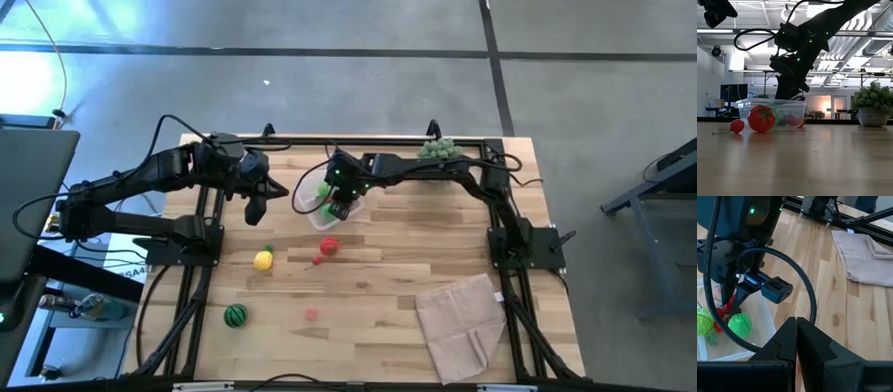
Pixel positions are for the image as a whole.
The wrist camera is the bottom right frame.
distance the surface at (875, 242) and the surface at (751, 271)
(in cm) ~56.6 cm
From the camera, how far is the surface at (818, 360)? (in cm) ~6.4 cm
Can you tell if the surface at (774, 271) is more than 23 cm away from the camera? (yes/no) yes
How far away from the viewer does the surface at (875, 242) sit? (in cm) ~68.0 cm
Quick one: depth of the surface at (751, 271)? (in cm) ~28.2 cm
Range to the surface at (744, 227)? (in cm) ~21.0 cm
